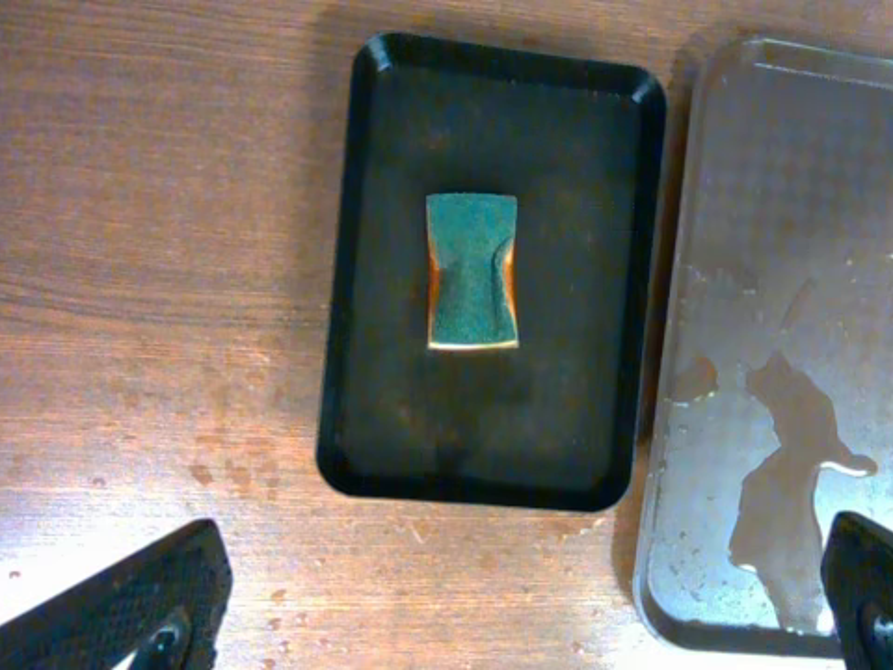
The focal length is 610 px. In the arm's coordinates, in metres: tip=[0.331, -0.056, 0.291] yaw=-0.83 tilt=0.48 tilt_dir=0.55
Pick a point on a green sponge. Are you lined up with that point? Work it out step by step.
Green sponge: at (473, 216)
Spot straight below the gripper: (483, 391)
Error right in the image ≈ -0.008 m
Error up in the image ≈ 0.108 m
Image right, in the arm's axes = (cos(yaw), sin(yaw)) = (cos(-0.83), sin(-0.83)) = (0.675, -0.738)
Image up, in the arm's axes = (-sin(yaw), cos(yaw)) = (0.738, 0.675)
Move = error right × image right + error up × image up = -0.008 × (0.675, -0.738) + 0.108 × (0.738, 0.675) = (0.074, 0.079) m
Target = tip + move = (0.331, -0.056) + (0.074, 0.079) = (0.405, 0.023) m
Distance to move = √(0.074² + 0.079²) = 0.108 m
Lined up (within 0.02 m)? 0.108 ≥ 0.02, so no
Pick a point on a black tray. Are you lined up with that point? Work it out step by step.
Black tray: at (480, 427)
Spot straight below the gripper: (483, 391)
Error right in the image ≈ -0.001 m
Error up in the image ≈ -0.023 m
Image right, in the arm's axes = (cos(yaw), sin(yaw)) = (cos(-0.83), sin(-0.83)) = (0.675, -0.738)
Image up, in the arm's axes = (-sin(yaw), cos(yaw)) = (0.738, 0.675)
Move = error right × image right + error up × image up = -0.001 × (0.675, -0.738) + (-0.023) × (0.738, 0.675) = (-0.018, -0.015) m
Target = tip + move = (0.331, -0.056) + (-0.018, -0.015) = (0.313, -0.071) m
Distance to move = √((-0.018)² + (-0.015)²) = 0.023 m
Lined up (within 0.02 m)? 0.023 ≥ 0.02, so no
